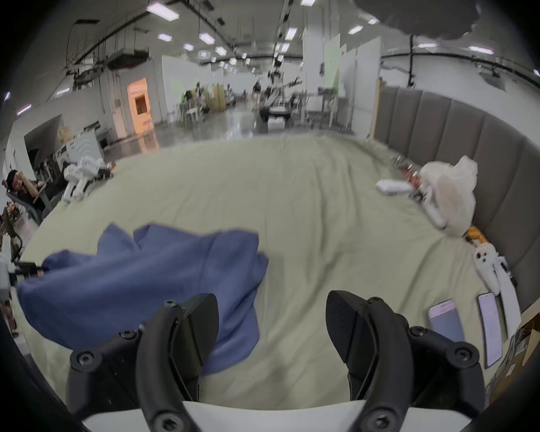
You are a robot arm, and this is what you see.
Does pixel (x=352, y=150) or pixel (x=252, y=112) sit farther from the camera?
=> Pixel (x=252, y=112), I'd say.
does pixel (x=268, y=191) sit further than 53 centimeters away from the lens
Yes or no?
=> no
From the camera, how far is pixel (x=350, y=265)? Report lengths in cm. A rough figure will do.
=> I'd say 24 centimeters.
